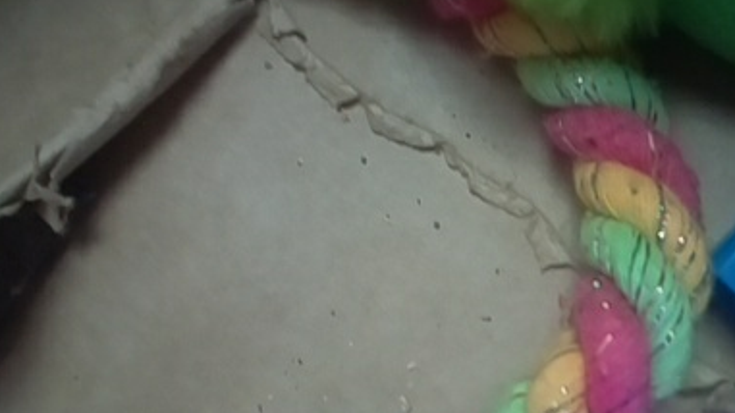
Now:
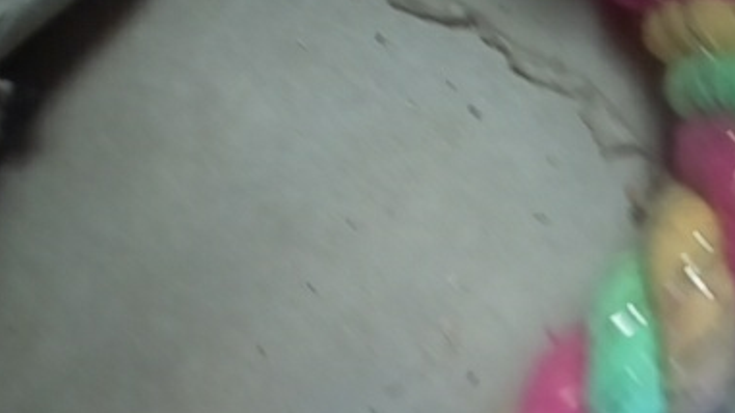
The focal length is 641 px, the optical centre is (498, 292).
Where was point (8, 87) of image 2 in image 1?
[70, 202]
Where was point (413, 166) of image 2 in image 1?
[385, 270]
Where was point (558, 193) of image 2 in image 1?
[502, 299]
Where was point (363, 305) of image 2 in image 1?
[339, 381]
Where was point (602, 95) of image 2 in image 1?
[546, 217]
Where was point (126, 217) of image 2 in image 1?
[162, 297]
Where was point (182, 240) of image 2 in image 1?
[203, 319]
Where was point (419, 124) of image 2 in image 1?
[391, 235]
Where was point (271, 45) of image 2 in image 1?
[276, 163]
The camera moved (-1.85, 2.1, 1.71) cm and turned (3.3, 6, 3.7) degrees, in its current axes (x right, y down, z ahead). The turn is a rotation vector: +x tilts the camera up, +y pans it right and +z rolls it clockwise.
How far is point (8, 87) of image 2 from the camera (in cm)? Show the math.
In image 1: (70, 202)
Lens distortion: too large to triangulate
Estimated depth ≈ 7.5 cm
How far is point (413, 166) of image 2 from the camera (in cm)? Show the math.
In image 1: (385, 270)
Lens distortion: small
Without the rotation = (385, 270) rotated by (-3.3, -6, -3.7) degrees = (314, 317)
Disparity in y = 317 - 166 = 151 px
Pixels from centre = 317 - 292 = 25 px
Depth = (focal length × move down - pixels from centre × move ahead) / disparity = (641 × 2.1 - 25 × 1.71) / 151 = (1346.1 - 42.75) / 151 = 1303.35 / 151 = 8.6 cm
